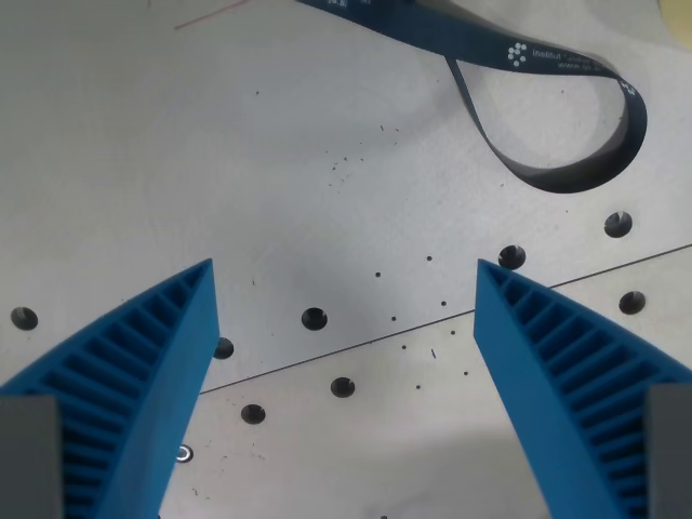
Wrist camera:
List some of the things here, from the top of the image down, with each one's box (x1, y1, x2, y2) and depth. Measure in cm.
dark blue lanyard: [298, 0, 647, 192], 37.4 cm
small metal ring: [176, 444, 194, 463], 50.3 cm

